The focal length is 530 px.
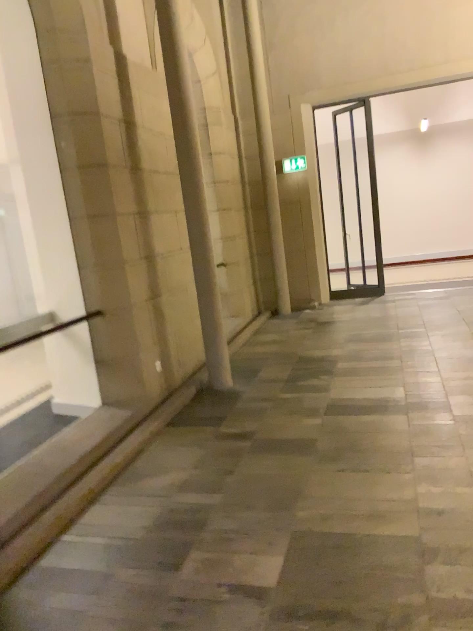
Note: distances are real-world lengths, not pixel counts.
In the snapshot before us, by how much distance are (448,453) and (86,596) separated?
213 cm

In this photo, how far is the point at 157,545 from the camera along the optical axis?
261 centimetres

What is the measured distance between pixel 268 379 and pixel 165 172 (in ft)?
7.07

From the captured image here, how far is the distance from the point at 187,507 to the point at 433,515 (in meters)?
1.28

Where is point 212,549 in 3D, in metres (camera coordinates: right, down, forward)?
(-0.11, 1.15, 2.51)

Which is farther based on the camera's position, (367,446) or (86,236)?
(86,236)

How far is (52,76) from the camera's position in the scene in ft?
13.2

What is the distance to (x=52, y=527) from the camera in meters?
2.79

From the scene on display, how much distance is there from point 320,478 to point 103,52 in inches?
146

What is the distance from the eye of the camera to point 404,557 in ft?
7.58

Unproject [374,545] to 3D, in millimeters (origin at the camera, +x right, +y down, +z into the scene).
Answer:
(635, 1078, 2414)

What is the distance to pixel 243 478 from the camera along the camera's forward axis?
125 inches

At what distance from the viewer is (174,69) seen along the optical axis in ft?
14.7

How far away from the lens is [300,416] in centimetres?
399

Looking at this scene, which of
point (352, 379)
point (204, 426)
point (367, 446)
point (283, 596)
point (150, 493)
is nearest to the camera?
point (283, 596)

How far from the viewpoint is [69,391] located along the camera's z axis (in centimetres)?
470

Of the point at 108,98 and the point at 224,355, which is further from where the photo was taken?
the point at 224,355

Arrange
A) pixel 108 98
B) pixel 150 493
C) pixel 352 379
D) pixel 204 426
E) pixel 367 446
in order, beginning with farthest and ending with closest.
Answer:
1. pixel 352 379
2. pixel 108 98
3. pixel 204 426
4. pixel 367 446
5. pixel 150 493

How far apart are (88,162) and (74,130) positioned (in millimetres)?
257

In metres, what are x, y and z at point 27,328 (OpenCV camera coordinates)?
(-1.66, 0.15, 4.21)

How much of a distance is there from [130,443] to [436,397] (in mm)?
2304

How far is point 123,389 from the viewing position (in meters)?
4.52
